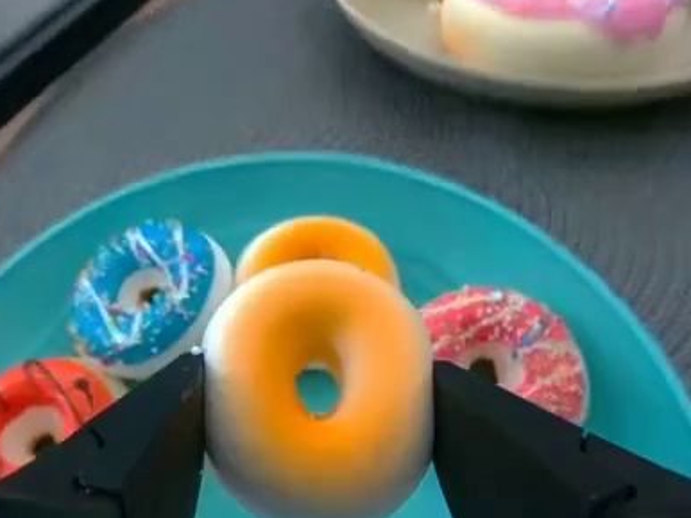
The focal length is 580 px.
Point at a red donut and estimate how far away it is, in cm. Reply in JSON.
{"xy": [29, 423], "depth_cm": 14.8}
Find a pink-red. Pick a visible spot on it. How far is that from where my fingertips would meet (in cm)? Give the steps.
Where the fingertips would meet: at (324, 382), depth ≈ 11.0 cm
Pink-red: at (514, 352), depth ≈ 14.4 cm
Ahead = object depth - fingertip depth = 14.4 - 11.0 = 3.4 cm
Right of the fingertips ≈ 5.1 cm
Down from the fingertips ≈ -0.1 cm
Straight-line distance = sqrt(ahead^2 + right^2 + down^2) = sqrt(3.4^2 + 5.1^2 + (-0.1)^2) = 6.1 cm
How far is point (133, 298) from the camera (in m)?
0.165
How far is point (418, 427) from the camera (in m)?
0.096
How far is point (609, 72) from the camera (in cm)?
19.0
